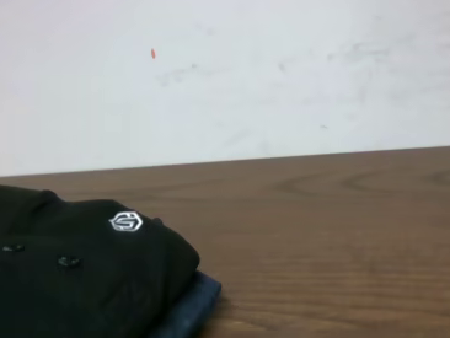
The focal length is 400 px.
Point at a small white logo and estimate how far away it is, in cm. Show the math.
Position in the image: (127, 221)
Endpoints: (110, 221), (142, 221)
Span in pixels = 142 − 110 = 32 px
True span ≈ 2.2 cm
Depth = focal length × true span ÷ span in pixels = 400 × 2.2 ÷ 32 = 27.5 cm
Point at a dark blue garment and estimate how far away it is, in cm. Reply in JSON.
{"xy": [187, 316], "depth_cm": 28.1}
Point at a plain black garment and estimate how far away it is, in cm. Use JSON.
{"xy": [37, 278], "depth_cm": 22.9}
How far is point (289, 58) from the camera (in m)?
0.53
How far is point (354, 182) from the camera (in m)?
0.52
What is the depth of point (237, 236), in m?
0.44
